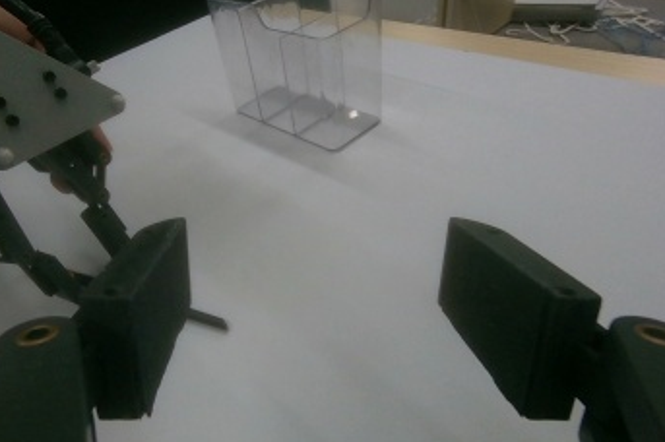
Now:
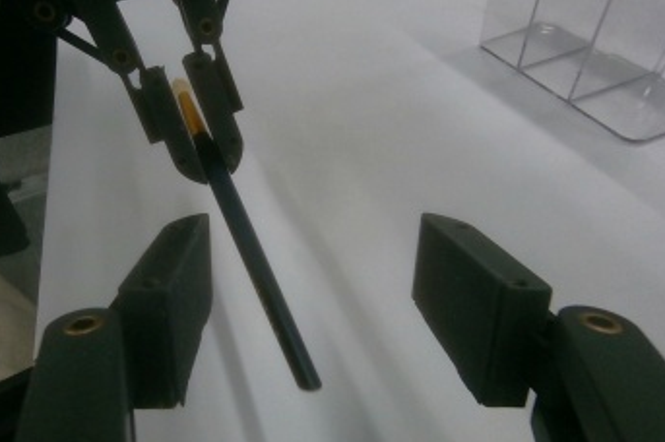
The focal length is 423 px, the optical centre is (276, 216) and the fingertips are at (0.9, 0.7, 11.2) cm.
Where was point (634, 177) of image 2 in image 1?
[342, 174]
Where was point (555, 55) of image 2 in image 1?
[284, 107]
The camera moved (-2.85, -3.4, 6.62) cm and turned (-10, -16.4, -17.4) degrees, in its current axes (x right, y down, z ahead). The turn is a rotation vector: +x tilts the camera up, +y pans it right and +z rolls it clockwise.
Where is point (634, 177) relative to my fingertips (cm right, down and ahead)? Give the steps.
Same point in image 1: (342, 174)
Lens distortion: small
Without the rotation = (342, 174) rotated by (10, 16.4, 17.4) degrees = (502, 135)
Parallax in x = 502 - 634 = -132 px
Pixels from centre = 502 - 276 = 226 px
Depth = (focal length * move right - pixels from centre * move ahead) / parallax = (423 * (-2.85) - 226 * 6.62) / (-132) = (-1205.55 - 1496.12) / (-132) = -2701.67 / (-132) = 20.5 cm
Right of the camera ~ 17.6 cm
Down from the camera ~ -1.9 cm
From the fingertips = (right, down, depth) - fingertips = (17.6, -1.9, 20.5) - (0.9, 0.7, 11.2) = (16.7, -2.6, 9.3) cm
Between the fingers? no
